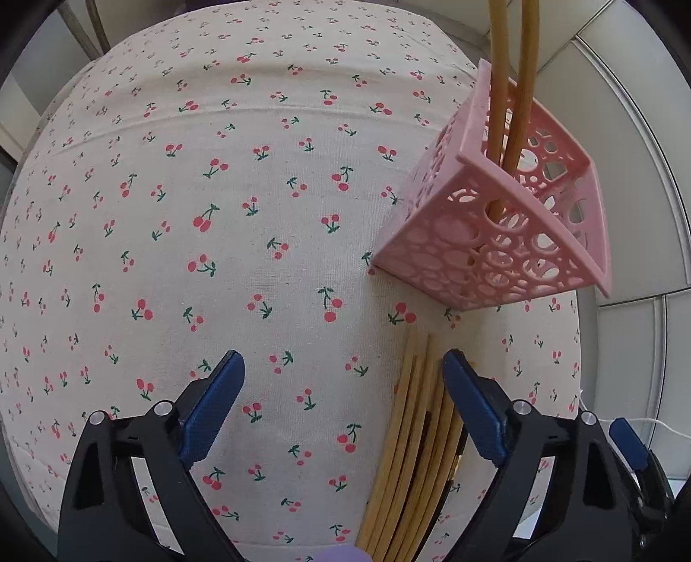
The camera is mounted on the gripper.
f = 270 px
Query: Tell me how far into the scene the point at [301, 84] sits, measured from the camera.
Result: Around 16.5 cm.
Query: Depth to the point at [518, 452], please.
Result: Roughly 4.9 cm.
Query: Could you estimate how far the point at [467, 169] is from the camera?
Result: Its depth is about 5.7 cm.
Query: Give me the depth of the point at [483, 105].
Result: It's 6.0 cm away.
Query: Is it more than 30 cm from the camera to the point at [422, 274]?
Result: No.
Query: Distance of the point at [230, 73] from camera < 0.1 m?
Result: No.
